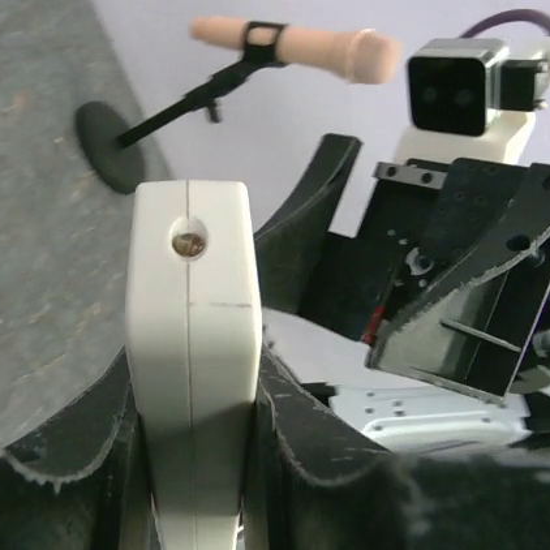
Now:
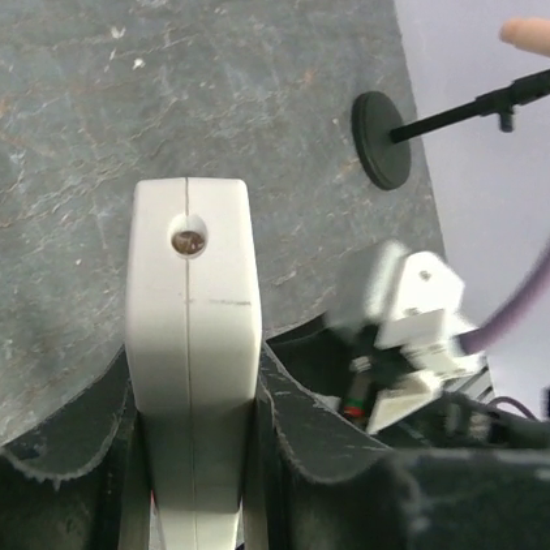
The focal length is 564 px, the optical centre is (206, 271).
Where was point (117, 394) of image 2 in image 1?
on the gripper
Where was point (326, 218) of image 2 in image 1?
[71, 239]
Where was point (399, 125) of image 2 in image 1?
[125, 130]
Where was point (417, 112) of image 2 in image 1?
[142, 112]
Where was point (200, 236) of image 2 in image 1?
moved
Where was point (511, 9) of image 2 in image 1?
[202, 4]
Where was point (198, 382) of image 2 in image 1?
moved
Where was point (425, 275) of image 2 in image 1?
moved
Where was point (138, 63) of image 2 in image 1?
out of view
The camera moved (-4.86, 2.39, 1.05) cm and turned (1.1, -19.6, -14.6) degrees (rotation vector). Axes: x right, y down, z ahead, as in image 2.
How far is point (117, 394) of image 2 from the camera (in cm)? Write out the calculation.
Same point in image 1: it moves with the camera, so can't triangulate
Estimated depth ≈ 9.9 cm
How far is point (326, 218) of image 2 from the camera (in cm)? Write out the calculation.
Same point in image 1: (71, 239)
Lens distortion: small
Without the rotation = (71, 239) rotated by (-1.1, 19.6, 14.6) degrees = (275, 242)
Shift in x = 275 - 326 = -51 px
Pixels from centre = 275 - 206 = 69 px
Depth = (focal length * move right - pixels from centre * move ahead) / shift = (564 * (-4.86) - 69 * 1.05) / (-51) = (-2741.04 - 72.45) / (-51) = -2813.49 / (-51) = 55.2 cm
